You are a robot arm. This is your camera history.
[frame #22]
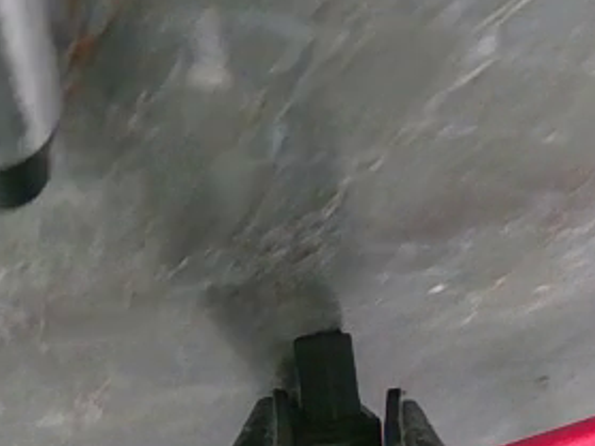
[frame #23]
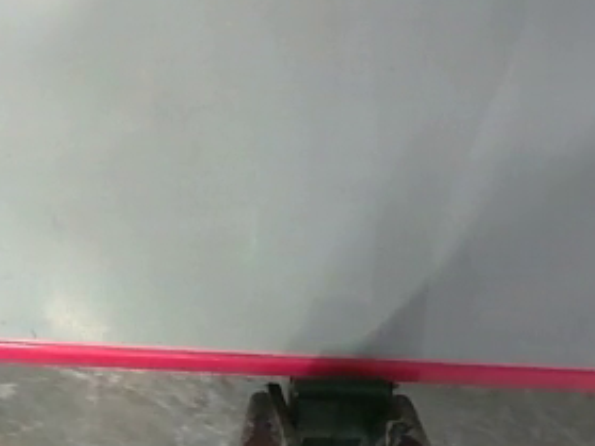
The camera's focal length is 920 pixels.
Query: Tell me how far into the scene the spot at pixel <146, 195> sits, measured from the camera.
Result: around 153 millimeters
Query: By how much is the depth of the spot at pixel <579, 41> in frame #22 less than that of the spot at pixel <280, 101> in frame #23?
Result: 53 millimeters
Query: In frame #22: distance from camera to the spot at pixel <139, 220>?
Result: around 100 millimeters
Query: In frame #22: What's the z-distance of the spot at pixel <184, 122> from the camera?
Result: around 87 millimeters
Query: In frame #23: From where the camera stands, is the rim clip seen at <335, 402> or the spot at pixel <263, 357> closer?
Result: the rim clip seen at <335, 402>
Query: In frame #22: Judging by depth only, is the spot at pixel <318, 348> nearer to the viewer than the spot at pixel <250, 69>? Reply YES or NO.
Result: NO
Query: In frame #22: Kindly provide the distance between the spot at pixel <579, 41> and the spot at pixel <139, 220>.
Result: around 49 millimeters
